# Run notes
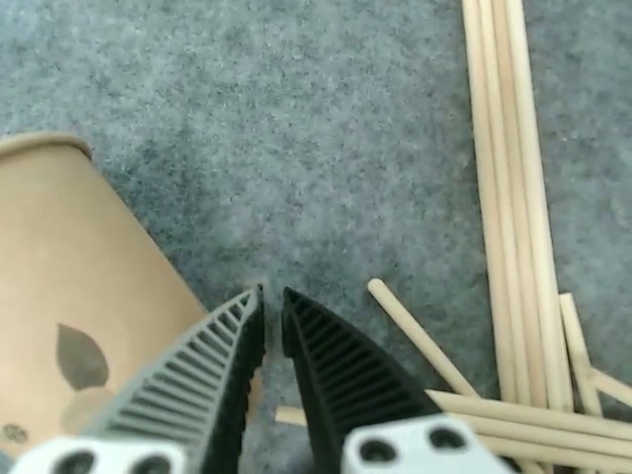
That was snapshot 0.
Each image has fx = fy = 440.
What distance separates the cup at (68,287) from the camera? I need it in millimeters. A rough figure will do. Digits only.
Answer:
99
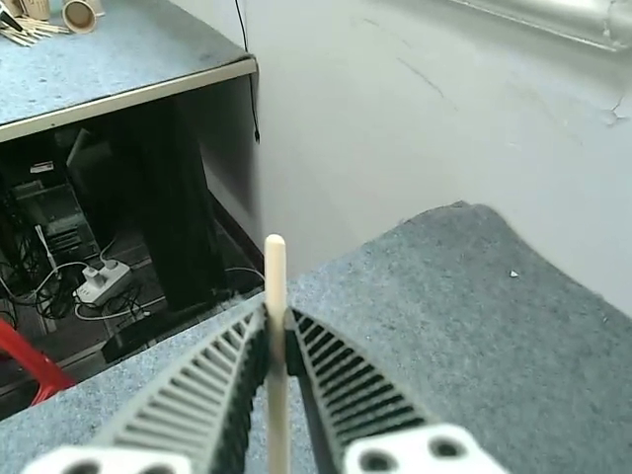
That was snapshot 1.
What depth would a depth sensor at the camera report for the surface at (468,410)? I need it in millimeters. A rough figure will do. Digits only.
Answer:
417
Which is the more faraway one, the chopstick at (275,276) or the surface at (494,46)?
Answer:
surface at (494,46)
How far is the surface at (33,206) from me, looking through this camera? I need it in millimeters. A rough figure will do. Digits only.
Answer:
1074
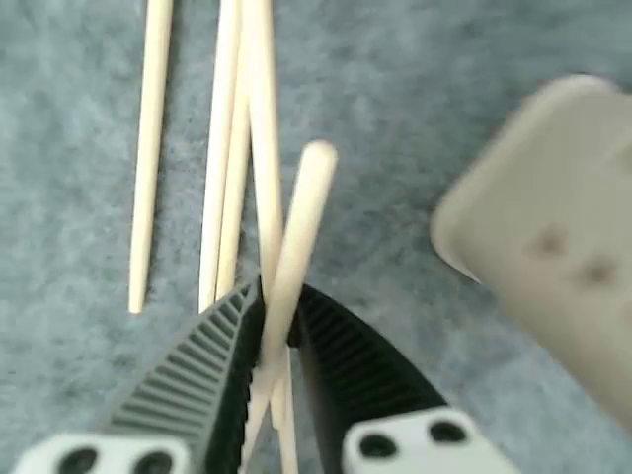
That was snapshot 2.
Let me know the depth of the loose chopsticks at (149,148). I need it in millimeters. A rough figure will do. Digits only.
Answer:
130
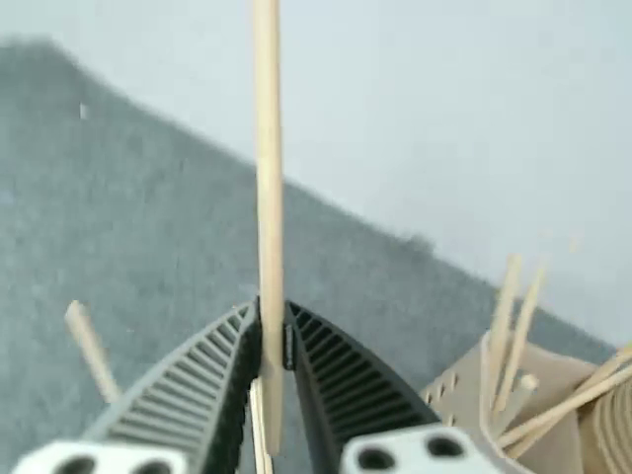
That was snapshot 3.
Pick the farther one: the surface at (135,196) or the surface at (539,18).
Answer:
surface at (135,196)
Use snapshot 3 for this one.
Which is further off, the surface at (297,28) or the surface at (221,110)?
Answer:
surface at (221,110)
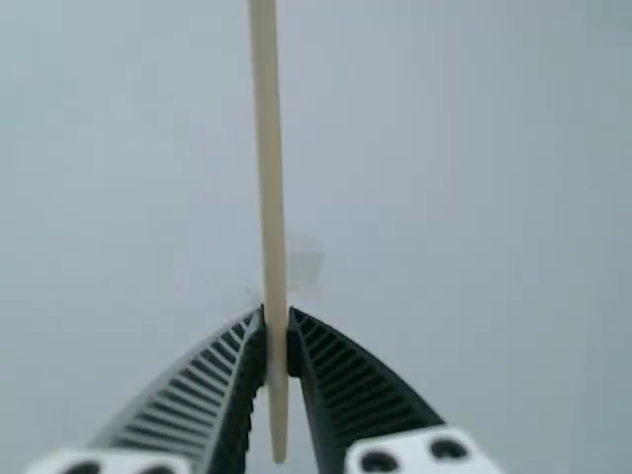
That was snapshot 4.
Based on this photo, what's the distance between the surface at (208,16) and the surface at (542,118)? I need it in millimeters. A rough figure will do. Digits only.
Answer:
354
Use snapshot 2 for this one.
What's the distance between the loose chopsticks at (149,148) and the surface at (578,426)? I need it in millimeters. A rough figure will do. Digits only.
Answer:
227
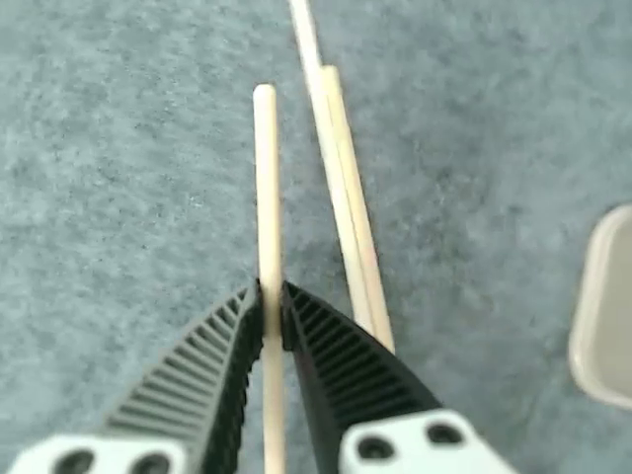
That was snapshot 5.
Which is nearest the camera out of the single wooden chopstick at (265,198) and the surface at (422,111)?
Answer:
single wooden chopstick at (265,198)
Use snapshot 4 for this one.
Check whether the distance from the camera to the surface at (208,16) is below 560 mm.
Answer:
Yes
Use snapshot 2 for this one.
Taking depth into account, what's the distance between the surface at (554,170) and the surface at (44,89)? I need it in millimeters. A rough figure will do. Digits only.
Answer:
144
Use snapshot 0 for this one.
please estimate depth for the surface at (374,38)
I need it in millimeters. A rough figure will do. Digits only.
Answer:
168
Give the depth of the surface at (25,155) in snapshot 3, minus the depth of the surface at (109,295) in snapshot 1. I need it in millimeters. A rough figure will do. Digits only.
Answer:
-800
